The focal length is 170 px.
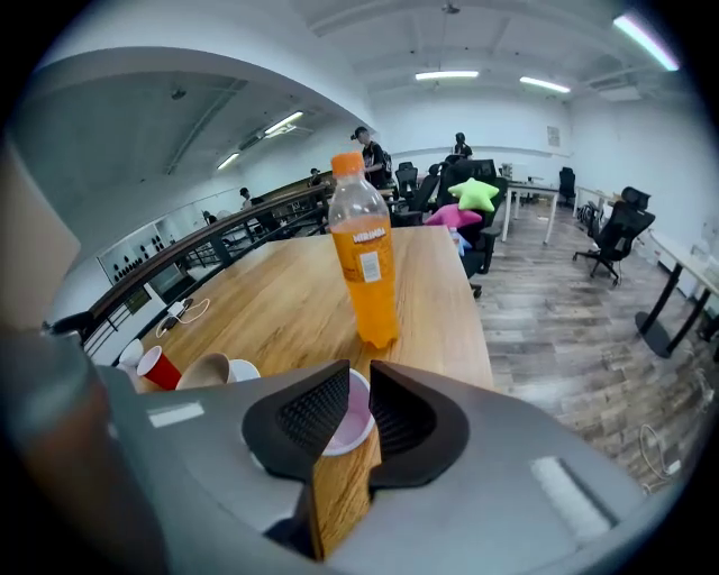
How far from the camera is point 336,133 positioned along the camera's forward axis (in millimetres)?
4326

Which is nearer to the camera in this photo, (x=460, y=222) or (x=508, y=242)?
(x=460, y=222)

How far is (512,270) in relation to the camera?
1.444 metres

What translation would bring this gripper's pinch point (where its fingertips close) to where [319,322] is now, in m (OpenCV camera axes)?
(-0.068, 0.027, 0.212)

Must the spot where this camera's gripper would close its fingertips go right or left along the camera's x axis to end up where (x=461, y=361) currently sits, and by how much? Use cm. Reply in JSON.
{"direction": "right", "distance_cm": 14.7}

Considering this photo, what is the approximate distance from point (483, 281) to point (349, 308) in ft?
5.345

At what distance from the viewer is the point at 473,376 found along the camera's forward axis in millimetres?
176

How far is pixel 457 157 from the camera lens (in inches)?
68.24

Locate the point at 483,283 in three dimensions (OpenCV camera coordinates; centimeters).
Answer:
(117.7, 2.0, 139.0)

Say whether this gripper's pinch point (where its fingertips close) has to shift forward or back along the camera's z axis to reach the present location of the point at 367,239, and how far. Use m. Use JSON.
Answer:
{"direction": "forward", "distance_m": 0.046}

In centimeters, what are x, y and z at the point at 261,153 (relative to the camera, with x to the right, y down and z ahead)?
(-365.2, -482.7, 497.7)

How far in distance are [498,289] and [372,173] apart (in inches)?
90.90

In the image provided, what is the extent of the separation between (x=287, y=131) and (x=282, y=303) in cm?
567.5

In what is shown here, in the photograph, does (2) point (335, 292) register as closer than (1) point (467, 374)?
No

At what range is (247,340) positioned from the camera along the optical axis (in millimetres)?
306

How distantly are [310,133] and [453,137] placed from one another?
437.3 cm

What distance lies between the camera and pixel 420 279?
14.61 inches

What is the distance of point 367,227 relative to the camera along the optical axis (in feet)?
0.483

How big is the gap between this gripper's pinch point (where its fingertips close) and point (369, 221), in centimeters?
11.4

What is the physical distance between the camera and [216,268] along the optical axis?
31.88 inches

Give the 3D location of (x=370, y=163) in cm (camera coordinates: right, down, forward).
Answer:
(18.1, -182.0, 231.0)

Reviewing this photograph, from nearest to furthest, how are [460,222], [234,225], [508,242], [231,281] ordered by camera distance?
[231,281] → [234,225] → [460,222] → [508,242]

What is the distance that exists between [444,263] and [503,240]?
2.514m

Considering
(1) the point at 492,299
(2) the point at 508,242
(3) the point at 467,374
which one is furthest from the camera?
(2) the point at 508,242

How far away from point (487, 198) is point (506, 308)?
2.817ft

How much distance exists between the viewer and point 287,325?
32.8 centimetres

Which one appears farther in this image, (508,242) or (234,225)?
(508,242)
